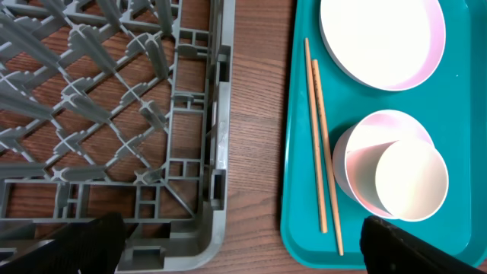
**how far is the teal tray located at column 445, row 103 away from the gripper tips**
I'd put it at 15.7 in.

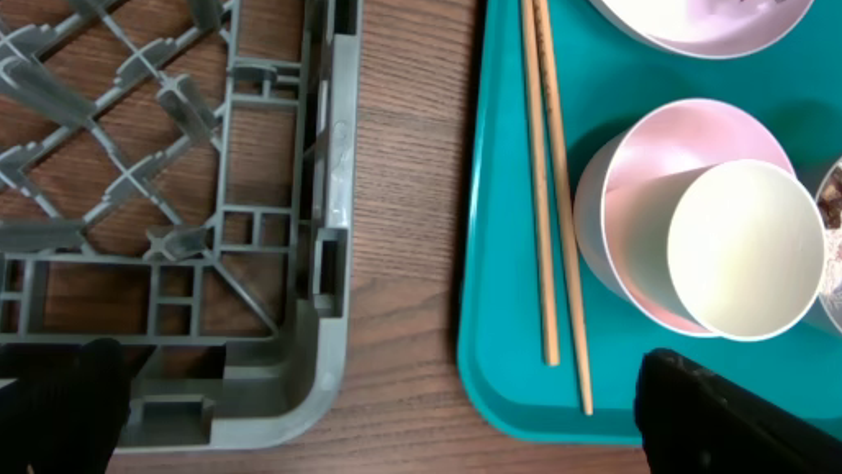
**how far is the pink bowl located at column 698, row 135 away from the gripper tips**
I'd put it at 10.4 in.

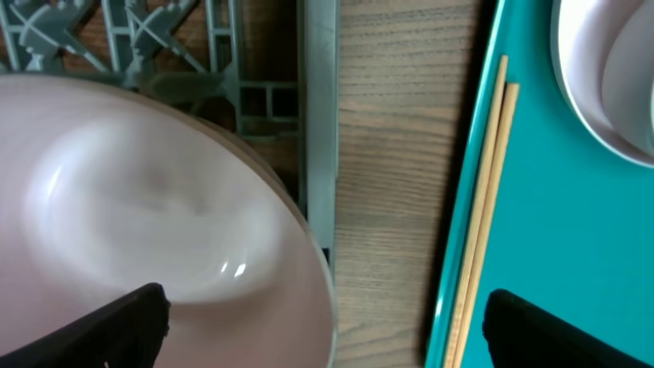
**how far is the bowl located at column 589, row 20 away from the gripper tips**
I'd put it at 8.3 in.

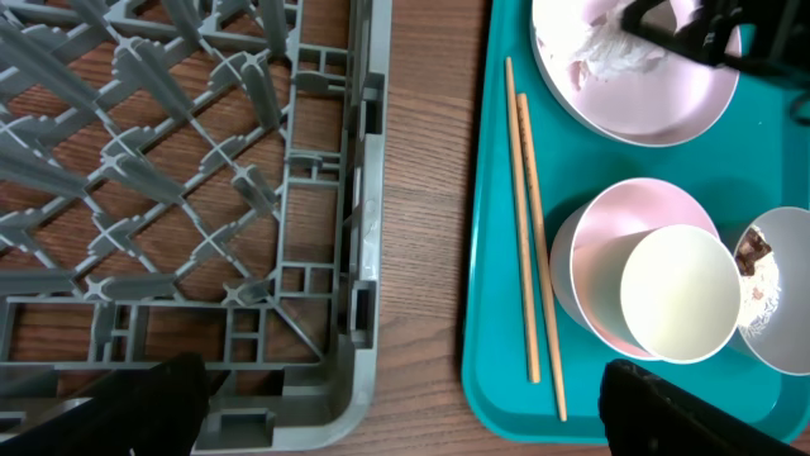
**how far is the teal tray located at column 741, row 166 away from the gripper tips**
I'd put it at 15.8 in.

